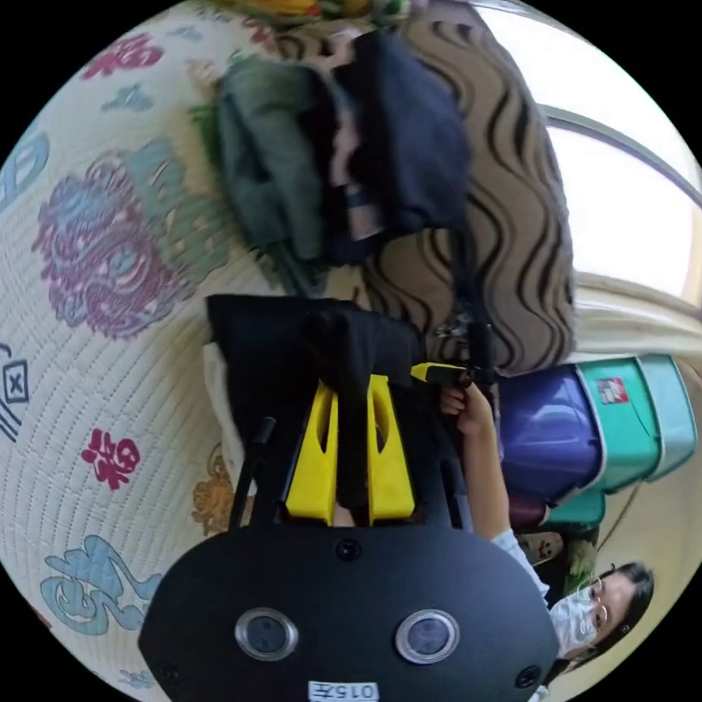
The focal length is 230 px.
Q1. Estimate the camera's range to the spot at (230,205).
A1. 6 inches

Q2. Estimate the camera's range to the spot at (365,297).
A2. 22 inches

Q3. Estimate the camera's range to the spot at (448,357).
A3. 26 inches

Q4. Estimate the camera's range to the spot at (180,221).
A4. 5 inches

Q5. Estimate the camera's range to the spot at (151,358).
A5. 4 inches

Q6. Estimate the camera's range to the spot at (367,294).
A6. 22 inches

